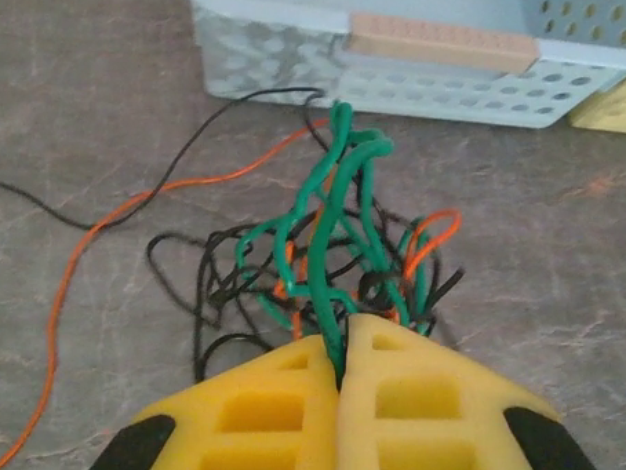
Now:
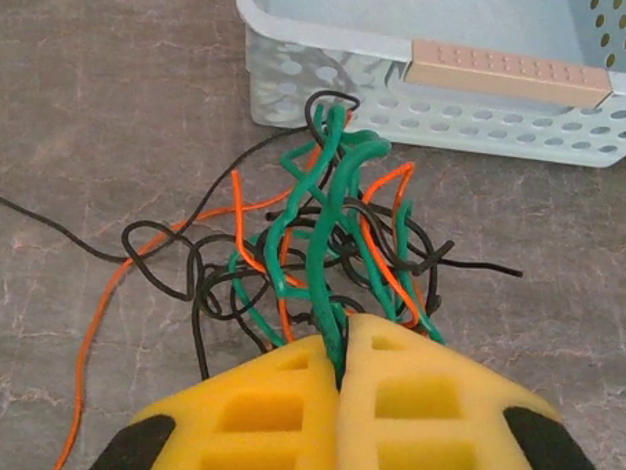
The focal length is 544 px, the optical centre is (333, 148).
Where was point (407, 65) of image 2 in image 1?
[346, 37]
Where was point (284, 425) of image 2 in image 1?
on the gripper
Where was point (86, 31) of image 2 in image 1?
[38, 8]
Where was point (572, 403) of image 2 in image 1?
[509, 343]
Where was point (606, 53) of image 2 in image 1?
[546, 18]
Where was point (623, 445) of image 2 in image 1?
[554, 378]
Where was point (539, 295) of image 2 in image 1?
[481, 248]
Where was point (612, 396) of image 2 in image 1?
[545, 335]
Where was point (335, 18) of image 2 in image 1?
out of view
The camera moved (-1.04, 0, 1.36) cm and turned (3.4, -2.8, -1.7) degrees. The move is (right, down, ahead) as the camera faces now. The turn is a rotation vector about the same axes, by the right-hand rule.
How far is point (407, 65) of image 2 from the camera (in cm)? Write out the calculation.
Match in image 1: (346, 37)
Lens distortion: small
With the camera's turn undone = (346, 37) rotated by (-3.4, 2.8, 1.7) degrees = (375, 71)
Disparity in x = 375 - 407 = -32 px
Pixels from centre = 375 - 333 = 42 px
Depth = (focal length * move right - pixels from centre * move ahead) / disparity = (544 * (-1.04) - 42 * 1.36) / (-32) = (-565.76 - 57.12) / (-32) = -622.88 / (-32) = 19.5 cm
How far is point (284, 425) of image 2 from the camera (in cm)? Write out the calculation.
Match in image 1: it moves with the camera, so can't triangulate
Depth: about 7.2 cm
